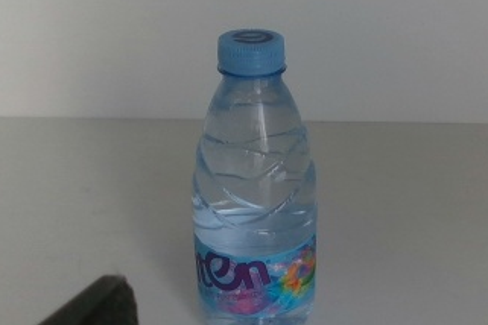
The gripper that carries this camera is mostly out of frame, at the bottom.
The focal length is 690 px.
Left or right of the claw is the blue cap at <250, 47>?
left
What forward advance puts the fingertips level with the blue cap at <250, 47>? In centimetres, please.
21
